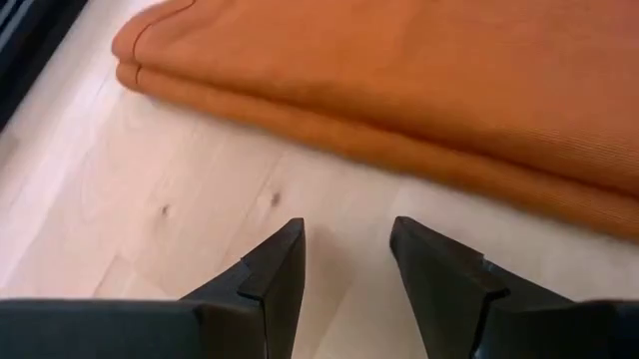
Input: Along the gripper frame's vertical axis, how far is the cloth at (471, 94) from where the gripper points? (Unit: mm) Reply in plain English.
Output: For the arm to point straight at the cloth at (471, 94), its up/down shift in the gripper frame is 47 millimeters up.
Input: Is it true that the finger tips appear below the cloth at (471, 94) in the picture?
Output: Yes.
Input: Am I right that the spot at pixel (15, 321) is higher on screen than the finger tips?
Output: No.
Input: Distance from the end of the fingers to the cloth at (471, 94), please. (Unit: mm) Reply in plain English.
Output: Right now, the cloth at (471, 94) is 61 millimeters from the gripper tips.
